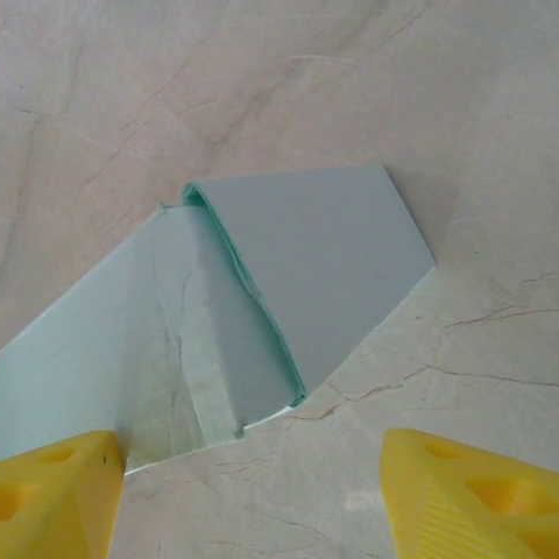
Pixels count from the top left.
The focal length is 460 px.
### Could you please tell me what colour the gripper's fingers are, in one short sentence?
The gripper's fingers are yellow.

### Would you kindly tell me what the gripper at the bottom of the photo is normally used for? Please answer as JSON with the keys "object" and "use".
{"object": "gripper", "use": "grasping and holding objects"}

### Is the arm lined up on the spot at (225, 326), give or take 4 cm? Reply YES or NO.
YES

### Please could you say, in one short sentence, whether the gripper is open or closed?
The gripper is open.

